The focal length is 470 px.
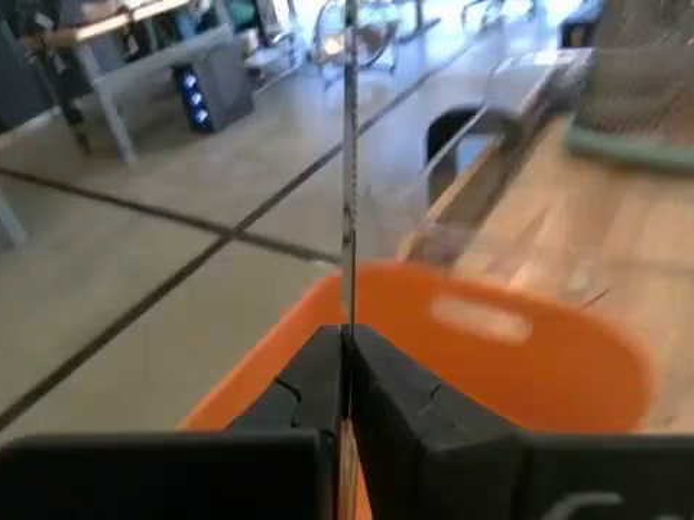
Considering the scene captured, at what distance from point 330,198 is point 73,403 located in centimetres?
136.5

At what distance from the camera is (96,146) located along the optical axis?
342.0 cm

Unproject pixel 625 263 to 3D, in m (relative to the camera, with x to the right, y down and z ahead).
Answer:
(0.186, 0.003, 0.331)

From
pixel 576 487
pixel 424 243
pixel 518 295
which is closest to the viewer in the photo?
pixel 576 487

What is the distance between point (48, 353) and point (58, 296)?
36.7 cm

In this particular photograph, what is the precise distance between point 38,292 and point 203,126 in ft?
5.568

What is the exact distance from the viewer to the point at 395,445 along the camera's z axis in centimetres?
7.0

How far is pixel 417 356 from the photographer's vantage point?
0.244m

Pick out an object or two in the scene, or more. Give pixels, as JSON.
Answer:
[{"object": "thin flat utensil", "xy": [349, 202]}]

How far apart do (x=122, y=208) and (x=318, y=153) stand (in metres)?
1.145

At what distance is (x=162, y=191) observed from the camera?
2.597 metres

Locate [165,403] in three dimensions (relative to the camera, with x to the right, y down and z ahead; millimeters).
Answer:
(-558, 443, 1389)

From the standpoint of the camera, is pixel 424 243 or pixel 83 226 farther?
pixel 83 226

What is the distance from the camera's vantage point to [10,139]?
398.0 cm

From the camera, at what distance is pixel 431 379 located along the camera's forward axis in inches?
3.02

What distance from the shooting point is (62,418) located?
4.588ft

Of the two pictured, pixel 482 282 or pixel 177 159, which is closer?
pixel 482 282

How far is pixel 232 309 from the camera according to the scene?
5.566ft
